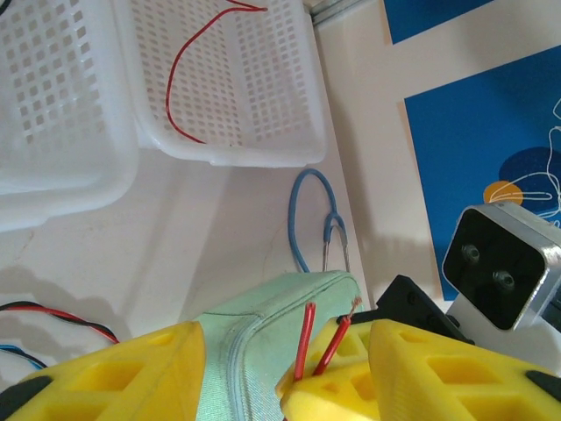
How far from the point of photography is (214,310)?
371 mm

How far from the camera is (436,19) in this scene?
0.640 meters

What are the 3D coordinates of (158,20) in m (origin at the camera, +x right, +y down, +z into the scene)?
(-0.136, -0.209, 0.378)

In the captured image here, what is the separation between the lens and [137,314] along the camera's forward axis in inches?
12.38

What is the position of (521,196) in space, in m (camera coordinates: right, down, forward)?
(0.422, -0.024, 0.598)

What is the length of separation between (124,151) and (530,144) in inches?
25.34

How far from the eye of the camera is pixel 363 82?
73.3 centimetres

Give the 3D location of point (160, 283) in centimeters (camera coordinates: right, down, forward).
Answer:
(-11.8, 7.3, 33.9)

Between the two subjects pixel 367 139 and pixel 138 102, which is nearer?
pixel 138 102

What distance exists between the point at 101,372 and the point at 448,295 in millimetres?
734

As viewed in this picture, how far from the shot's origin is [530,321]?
0.135 m

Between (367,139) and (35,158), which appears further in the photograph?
(367,139)

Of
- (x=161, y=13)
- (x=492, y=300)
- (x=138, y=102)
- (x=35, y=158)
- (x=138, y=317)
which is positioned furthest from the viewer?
(x=161, y=13)

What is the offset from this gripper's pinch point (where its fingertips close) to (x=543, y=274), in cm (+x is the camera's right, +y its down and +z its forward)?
(9.5, -1.1, 3.2)

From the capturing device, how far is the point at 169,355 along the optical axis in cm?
7.2

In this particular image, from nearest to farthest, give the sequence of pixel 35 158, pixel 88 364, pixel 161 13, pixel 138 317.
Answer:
pixel 88 364 < pixel 35 158 < pixel 138 317 < pixel 161 13

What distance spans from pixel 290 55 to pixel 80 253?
33.3 centimetres

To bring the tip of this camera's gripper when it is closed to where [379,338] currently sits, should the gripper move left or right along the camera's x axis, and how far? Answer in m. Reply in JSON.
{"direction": "right", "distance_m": 0.023}

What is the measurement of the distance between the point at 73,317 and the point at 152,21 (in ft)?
1.011

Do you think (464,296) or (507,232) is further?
(464,296)

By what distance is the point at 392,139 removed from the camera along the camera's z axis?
71.3cm

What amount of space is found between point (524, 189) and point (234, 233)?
0.515 m

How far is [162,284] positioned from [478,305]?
27.8 centimetres

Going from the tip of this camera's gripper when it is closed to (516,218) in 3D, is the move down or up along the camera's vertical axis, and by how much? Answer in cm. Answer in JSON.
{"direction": "up", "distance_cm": 3.1}

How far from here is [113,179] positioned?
0.212 meters

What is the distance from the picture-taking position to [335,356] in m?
0.141

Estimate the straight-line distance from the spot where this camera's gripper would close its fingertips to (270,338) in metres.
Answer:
0.243
